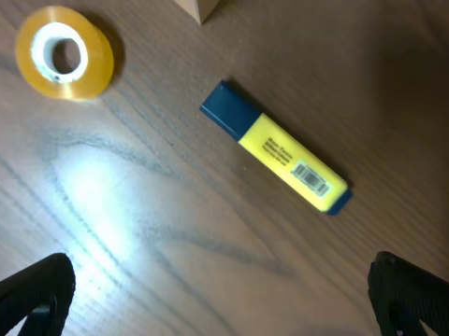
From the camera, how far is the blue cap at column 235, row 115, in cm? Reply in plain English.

The camera sees the blue cap at column 235, row 115 at a depth of 19.2 cm.

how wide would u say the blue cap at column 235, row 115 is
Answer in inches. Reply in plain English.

The span of the blue cap at column 235, row 115 from edge to edge is 0.9 in.

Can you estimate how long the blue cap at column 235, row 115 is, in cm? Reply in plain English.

The maximum extent of the blue cap at column 235, row 115 is roughly 3.3 cm.

